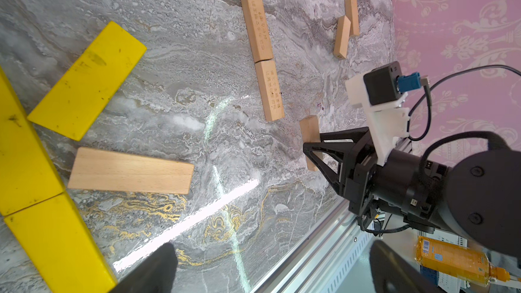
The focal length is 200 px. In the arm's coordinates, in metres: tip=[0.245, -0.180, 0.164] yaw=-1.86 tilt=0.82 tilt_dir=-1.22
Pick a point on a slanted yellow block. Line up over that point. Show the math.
Slanted yellow block: at (71, 106)
Spot straight below the gripper: (182, 190)
Gap right in the picture: about -0.078 m
Gap up in the picture: about 0.073 m
Picture right, in the arm's axes = (cos(yaw), sin(yaw)) = (cos(-1.86), sin(-1.86)) = (-0.285, -0.958)
Picture up, in the arm's axes = (-sin(yaw), cos(yaw)) = (0.958, -0.285)
Move = gap right * picture right + gap up * picture up = -0.078 * (-0.285, -0.958) + 0.073 * (0.958, -0.285) = (0.092, 0.054) m
Goal = tip + move = (0.245, -0.180) + (0.092, 0.054) = (0.337, -0.126) m
Distance to move = sqrt(0.092^2 + 0.054^2) = 0.107 m
Lined up before the move (within 0.02 m)? 0.107 >= 0.02, so no
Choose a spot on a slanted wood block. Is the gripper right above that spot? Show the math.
Slanted wood block: at (266, 74)
Spot straight below the gripper: (182, 190)
Gap right in the picture: about 0.107 m
Gap up in the picture: about 0.127 m
Picture right, in the arm's axes = (cos(yaw), sin(yaw)) = (cos(-1.86), sin(-1.86)) = (-0.285, -0.958)
Picture up, in the arm's axes = (-sin(yaw), cos(yaw)) = (0.958, -0.285)
Move = gap right * picture right + gap up * picture up = 0.107 * (-0.285, -0.958) + 0.127 * (0.958, -0.285) = (0.091, -0.139) m
Goal = tip + move = (0.245, -0.180) + (0.091, -0.139) = (0.336, -0.319) m
Distance to move = sqrt(0.091^2 + (-0.139)^2) = 0.166 m
Lined up (within 0.02 m)? 0.166 >= 0.02, so no
